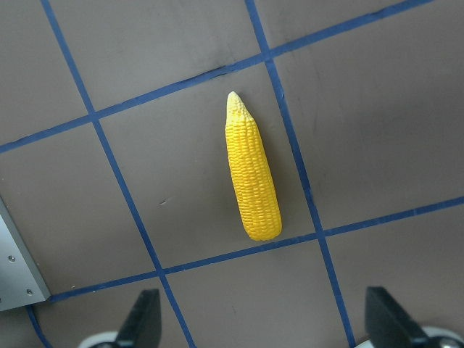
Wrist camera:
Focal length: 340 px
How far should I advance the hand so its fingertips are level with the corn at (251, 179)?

9.3 inches

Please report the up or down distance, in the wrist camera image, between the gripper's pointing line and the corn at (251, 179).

1.1 inches up

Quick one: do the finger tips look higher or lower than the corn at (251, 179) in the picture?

lower

